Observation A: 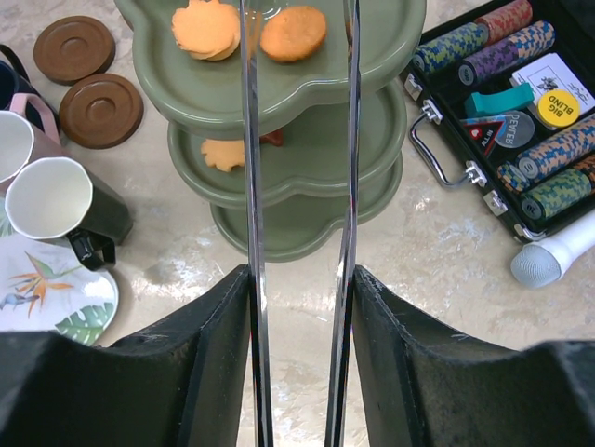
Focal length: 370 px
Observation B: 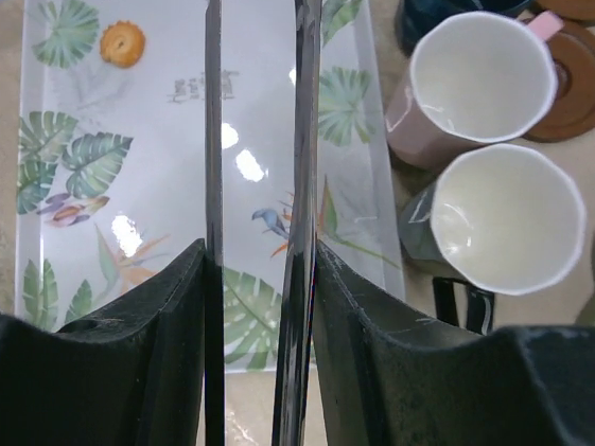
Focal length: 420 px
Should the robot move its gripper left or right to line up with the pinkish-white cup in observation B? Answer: Right
